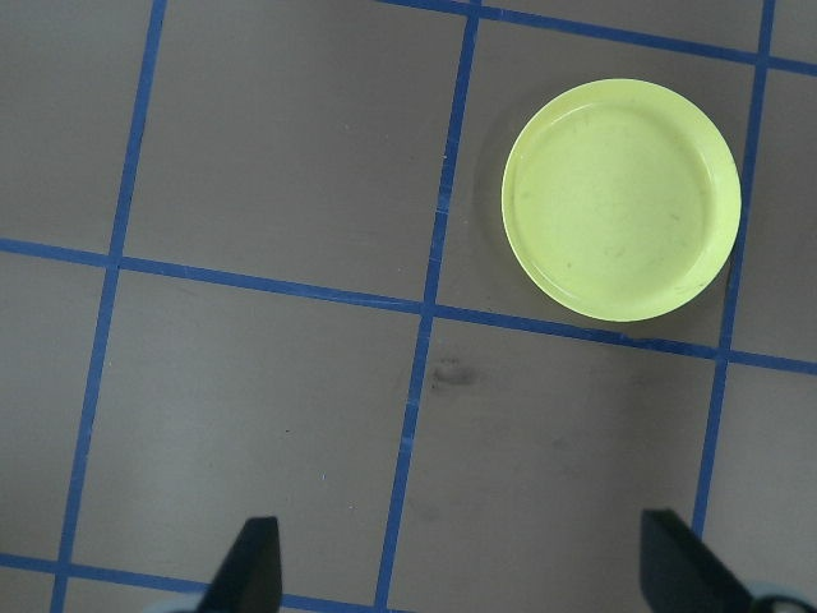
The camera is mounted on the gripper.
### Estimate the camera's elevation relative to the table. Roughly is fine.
46 cm

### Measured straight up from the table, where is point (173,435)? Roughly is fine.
0 cm

